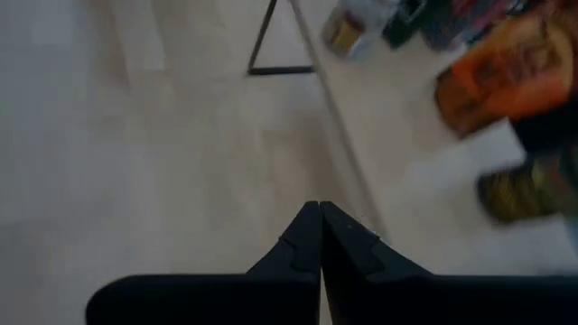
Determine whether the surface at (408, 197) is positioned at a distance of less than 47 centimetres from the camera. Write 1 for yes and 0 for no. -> 1
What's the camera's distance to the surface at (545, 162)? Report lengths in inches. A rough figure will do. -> 8
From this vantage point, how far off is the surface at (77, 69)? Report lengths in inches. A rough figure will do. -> 12
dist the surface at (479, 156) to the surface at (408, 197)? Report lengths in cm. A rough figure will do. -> 10
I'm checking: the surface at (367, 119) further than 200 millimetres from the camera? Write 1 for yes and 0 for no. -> 1
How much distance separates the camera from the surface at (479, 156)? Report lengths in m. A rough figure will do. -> 0.26
